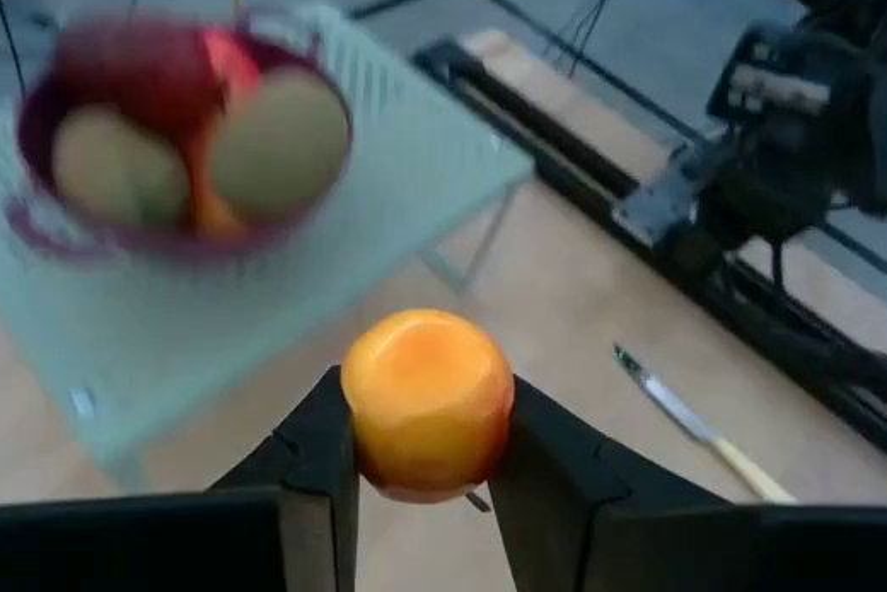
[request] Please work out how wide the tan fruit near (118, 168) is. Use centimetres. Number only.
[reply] 4.0
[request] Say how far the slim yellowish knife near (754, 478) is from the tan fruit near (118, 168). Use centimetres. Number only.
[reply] 50.0
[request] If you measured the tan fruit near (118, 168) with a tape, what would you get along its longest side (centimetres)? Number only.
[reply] 6.0
